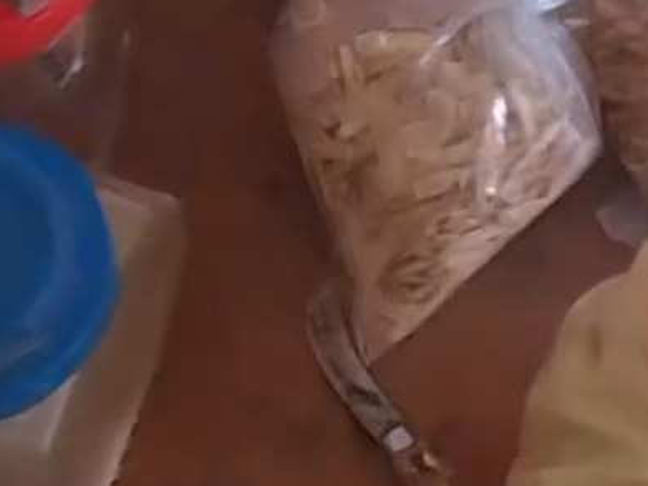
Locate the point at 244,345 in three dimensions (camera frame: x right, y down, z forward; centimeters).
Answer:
(-4.0, 5.2, 51.4)

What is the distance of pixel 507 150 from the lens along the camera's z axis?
18.63 inches

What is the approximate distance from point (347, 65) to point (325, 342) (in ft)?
0.455

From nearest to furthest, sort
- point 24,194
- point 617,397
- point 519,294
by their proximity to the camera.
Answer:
point 24,194 < point 617,397 < point 519,294

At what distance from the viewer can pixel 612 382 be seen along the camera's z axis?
37.9 cm

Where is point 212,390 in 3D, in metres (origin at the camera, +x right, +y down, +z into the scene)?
(-0.056, 0.074, 0.507)

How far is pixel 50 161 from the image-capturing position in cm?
34.8

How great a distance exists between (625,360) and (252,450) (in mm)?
198

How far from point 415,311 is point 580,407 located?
147 millimetres

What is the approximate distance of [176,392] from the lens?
0.504 metres

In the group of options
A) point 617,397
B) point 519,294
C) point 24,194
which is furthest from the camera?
point 519,294

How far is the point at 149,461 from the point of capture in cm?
49.1

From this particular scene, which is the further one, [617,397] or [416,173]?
[416,173]

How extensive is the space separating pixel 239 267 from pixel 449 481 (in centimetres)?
14.5

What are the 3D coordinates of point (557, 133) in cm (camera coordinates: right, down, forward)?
(10.9, -5.2, 49.6)

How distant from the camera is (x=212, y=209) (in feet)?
1.698

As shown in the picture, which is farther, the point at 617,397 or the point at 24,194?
the point at 617,397

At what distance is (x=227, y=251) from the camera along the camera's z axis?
51.8 centimetres

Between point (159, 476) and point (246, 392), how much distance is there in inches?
2.33

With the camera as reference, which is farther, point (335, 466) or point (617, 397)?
point (335, 466)

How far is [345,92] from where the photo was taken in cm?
49.8

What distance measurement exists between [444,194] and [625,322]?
11.7 centimetres

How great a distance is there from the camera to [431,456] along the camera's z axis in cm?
48.5
